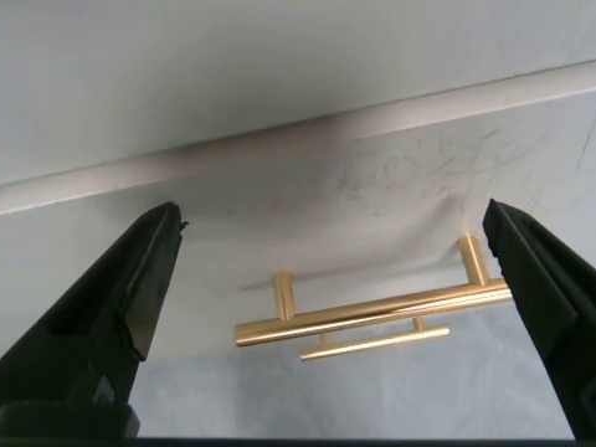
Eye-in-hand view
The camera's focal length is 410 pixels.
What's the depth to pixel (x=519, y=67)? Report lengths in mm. Pixel (x=519, y=67) sits about 140 mm away.
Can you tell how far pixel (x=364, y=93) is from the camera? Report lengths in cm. Its depth is about 14 cm.
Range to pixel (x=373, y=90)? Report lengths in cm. Pixel (x=373, y=90) sits about 14 cm away.
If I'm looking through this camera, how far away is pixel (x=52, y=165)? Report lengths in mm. It's about 145 mm away.
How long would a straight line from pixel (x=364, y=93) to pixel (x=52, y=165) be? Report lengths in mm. Somewhere around 113 mm.
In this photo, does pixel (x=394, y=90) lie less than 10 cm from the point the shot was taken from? no
